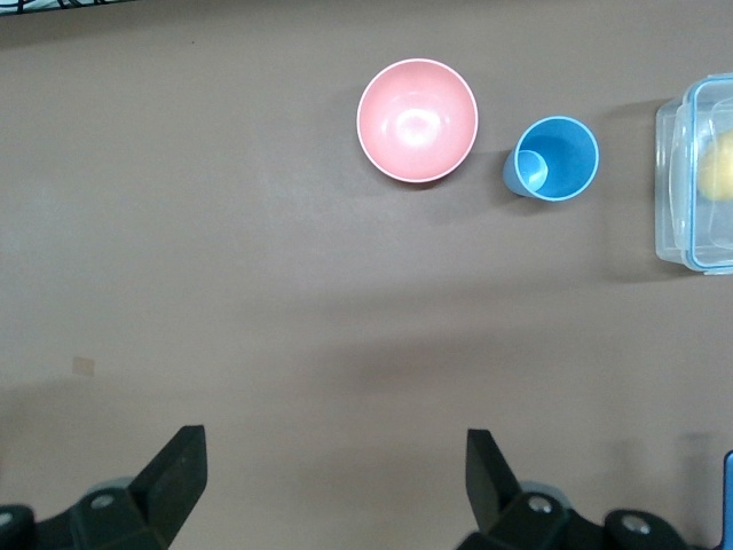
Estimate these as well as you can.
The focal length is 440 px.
From the camera, how far is the pink bowl at (417, 120)? Report lengths in millimetres.
=> Looks like 534 millimeters.
What's the range from the camera to point (275, 524)? Report lengths in millimetres.
=> It's 607 millimeters away.
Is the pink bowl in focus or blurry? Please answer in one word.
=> Focused
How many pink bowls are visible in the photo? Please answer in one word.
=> One
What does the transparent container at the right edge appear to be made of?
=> Clear plastic
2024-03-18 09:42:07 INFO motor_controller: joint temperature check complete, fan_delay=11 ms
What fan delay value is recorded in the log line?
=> The recorded fan delay is 11 ms.
depth of point (589, 433)
Report lengths in millimetres.
=> 572 millimeters, roughly.
Could you estimate how far point (435, 327) is from the camera? Report lengths in millimetres.
=> Looks like 569 millimeters.
